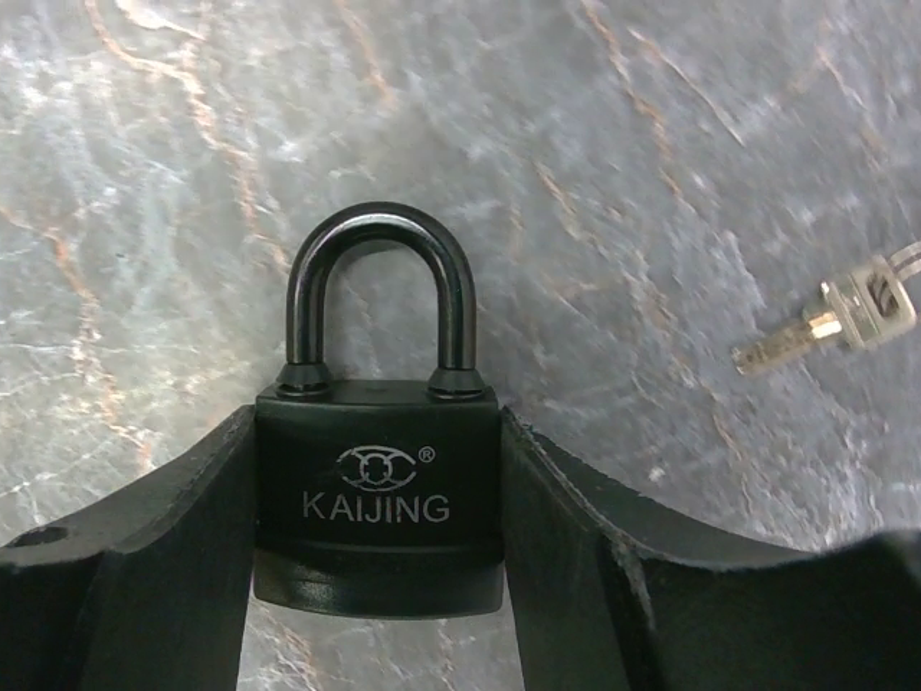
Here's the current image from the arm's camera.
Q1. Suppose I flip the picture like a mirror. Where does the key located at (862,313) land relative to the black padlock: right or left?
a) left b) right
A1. a) left

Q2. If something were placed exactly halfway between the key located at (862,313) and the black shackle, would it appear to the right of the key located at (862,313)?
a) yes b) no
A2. b) no

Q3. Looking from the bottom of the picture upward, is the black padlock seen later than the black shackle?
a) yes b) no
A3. b) no

